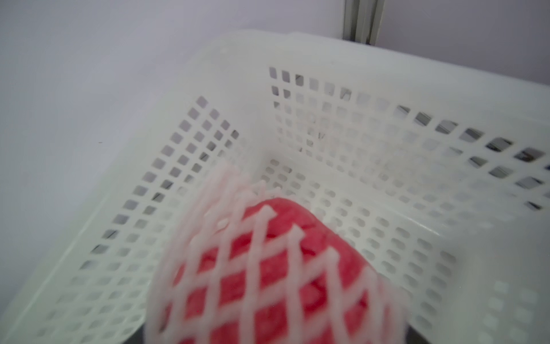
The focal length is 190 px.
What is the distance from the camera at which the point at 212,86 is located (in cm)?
14.7

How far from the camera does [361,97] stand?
0.111 metres

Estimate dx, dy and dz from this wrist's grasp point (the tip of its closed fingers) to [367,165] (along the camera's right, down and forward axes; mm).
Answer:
(73, -52, 53)

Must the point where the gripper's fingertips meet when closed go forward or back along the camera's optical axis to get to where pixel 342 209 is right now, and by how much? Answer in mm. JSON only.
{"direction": "forward", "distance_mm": 79}

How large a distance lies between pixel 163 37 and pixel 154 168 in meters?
0.095

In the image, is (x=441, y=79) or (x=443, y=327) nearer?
(x=441, y=79)

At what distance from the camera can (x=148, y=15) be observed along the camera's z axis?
0.135 meters

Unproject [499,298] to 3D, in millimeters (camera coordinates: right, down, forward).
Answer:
(134, 72, 113)

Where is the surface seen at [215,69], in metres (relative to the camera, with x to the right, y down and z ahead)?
(-0.041, -0.068, 0.142)

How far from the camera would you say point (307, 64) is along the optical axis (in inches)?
4.53

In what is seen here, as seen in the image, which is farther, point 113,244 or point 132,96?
point 132,96

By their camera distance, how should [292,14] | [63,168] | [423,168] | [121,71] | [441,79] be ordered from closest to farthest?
[441,79] → [423,168] → [121,71] → [63,168] → [292,14]

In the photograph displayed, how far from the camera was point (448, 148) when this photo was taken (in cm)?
10.7

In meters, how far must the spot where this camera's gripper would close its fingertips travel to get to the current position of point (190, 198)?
0.105

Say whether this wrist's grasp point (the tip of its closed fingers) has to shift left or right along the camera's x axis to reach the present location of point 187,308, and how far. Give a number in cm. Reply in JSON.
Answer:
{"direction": "left", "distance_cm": 2.3}

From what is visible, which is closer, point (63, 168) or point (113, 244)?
point (113, 244)

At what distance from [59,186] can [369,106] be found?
264 millimetres

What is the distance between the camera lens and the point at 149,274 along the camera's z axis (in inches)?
6.45

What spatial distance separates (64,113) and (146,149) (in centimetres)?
7.6

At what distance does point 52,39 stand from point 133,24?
1.80 inches

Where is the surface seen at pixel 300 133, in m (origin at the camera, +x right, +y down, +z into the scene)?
(0.025, -0.028, 0.167)

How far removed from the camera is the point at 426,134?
0.102 meters

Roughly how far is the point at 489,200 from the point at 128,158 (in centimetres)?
21.9

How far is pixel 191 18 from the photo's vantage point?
0.499ft

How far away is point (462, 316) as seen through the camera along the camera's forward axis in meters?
0.126

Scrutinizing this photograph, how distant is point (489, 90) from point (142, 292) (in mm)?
253

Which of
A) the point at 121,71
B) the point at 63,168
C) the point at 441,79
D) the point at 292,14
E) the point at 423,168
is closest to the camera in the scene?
the point at 441,79
